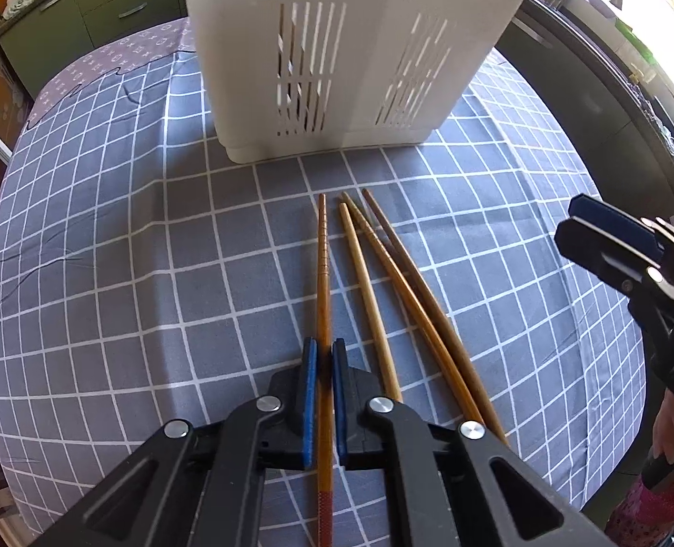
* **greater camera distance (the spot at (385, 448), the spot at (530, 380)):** The spot at (530, 380).
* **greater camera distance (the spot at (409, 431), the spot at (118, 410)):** The spot at (118, 410).
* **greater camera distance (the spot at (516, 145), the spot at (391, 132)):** The spot at (516, 145).
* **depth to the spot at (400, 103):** 133 mm.
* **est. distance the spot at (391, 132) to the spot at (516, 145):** 136 mm.
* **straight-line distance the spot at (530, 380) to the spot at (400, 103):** 178 mm.
